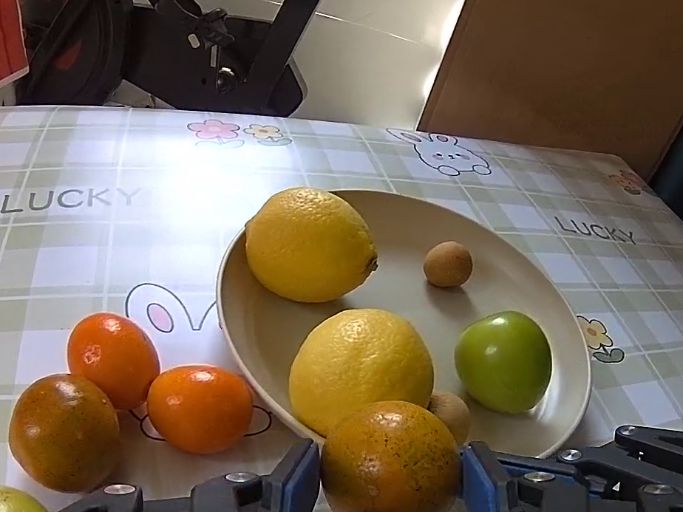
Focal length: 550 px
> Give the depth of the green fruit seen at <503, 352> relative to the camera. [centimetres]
Approx. 24 centimetres
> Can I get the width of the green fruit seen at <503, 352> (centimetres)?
Approx. 4 centimetres
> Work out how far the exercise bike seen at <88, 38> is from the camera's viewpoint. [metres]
Approx. 0.89 metres
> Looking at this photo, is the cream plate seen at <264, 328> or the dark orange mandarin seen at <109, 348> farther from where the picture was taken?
The cream plate
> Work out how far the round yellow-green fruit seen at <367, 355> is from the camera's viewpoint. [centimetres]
Approx. 20 centimetres
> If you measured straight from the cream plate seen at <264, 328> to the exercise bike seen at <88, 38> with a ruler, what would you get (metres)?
Approx. 1.03 metres
